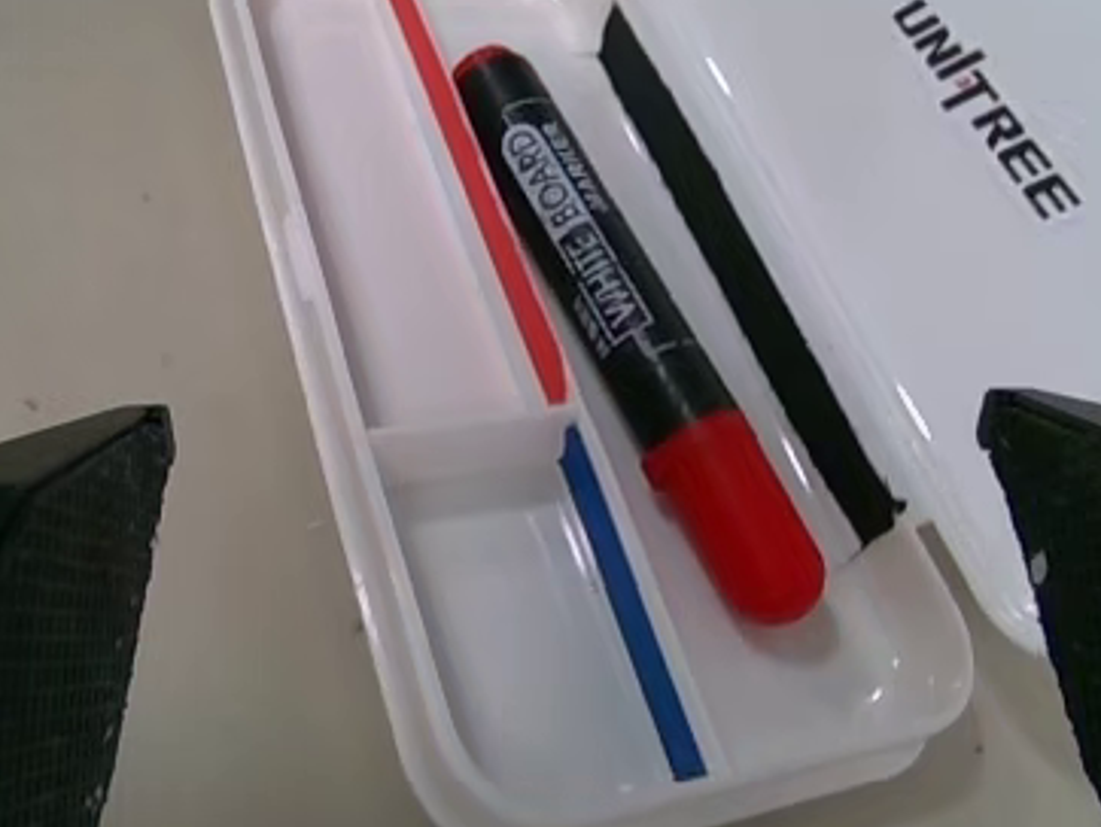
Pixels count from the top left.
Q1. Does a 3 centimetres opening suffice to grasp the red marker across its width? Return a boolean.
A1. True

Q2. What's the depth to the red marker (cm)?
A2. 19.2 centimetres

